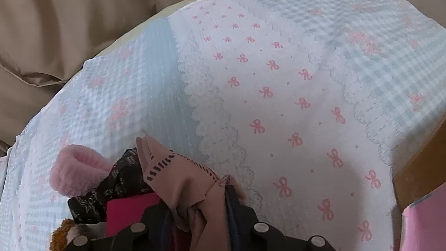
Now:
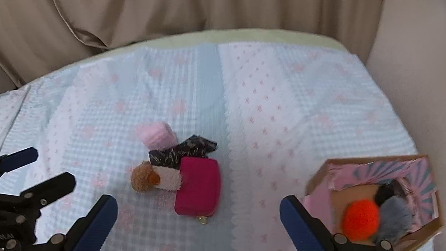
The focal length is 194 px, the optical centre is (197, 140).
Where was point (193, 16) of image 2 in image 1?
[136, 4]
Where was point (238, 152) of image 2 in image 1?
[224, 155]
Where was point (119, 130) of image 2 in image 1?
hidden
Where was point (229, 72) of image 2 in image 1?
[184, 35]
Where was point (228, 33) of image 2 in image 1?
[181, 2]
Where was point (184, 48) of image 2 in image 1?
[130, 40]
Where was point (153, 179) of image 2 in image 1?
out of view
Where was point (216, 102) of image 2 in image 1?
[169, 80]
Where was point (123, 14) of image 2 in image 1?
[61, 38]
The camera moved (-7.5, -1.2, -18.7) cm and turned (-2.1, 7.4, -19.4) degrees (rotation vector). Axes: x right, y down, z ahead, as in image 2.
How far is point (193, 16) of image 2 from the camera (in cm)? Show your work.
In image 1: (136, 4)
Lens distortion: too large to triangulate
Estimated depth ≈ 60.6 cm
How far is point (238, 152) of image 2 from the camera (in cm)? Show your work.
In image 1: (224, 155)
Lens distortion: small
With the camera's turn undone = (224, 155) rotated by (2.1, -7.4, 19.4) degrees = (194, 152)
Disparity in x = 194 - 238 = -44 px
Pixels from centre = 194 - 197 = -3 px
Depth = (focal length × move right - pixels from centre × move ahead) / disparity = (194 × (-7.5) - (-3) × (-18.7)) / (-44) = (-1455 - 56.1) / (-44) = -1511.1 / (-44) = 34.3 cm
